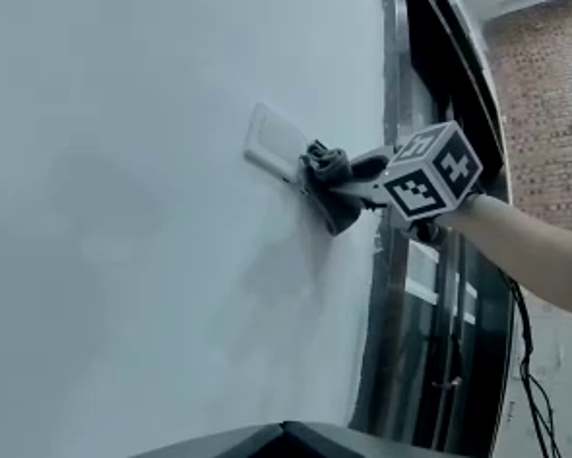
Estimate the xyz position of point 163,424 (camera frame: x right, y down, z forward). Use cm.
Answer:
(-12.2, 19.0, 23.9)

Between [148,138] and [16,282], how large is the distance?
0.178m

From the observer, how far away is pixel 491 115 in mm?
1932

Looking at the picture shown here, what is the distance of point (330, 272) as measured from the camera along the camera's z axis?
436 millimetres

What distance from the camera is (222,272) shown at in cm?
31.3

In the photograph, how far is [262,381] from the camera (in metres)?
0.327

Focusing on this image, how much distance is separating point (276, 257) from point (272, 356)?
125 millimetres

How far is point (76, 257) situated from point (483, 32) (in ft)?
15.278

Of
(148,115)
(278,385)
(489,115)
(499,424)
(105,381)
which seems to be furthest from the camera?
(489,115)

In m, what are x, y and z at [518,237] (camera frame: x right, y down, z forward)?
(0.261, 0.004, 0.281)

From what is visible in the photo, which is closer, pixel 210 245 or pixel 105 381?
pixel 105 381

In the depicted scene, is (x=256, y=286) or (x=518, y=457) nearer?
(x=256, y=286)

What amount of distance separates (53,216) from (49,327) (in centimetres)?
9.2

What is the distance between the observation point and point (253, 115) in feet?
1.221

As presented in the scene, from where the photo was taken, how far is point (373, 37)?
66.5 centimetres

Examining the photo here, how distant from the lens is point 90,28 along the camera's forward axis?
0.790 ft

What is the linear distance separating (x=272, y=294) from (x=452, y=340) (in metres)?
1.122

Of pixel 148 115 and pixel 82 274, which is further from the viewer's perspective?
pixel 148 115

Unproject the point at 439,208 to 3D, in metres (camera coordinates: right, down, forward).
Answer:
(0.161, -0.024, 0.292)

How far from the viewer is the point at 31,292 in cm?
18.9

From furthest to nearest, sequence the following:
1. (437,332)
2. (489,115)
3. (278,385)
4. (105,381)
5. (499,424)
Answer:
1. (489,115)
2. (499,424)
3. (437,332)
4. (278,385)
5. (105,381)

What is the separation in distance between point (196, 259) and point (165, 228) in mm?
45

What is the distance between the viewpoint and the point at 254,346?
0.328 meters
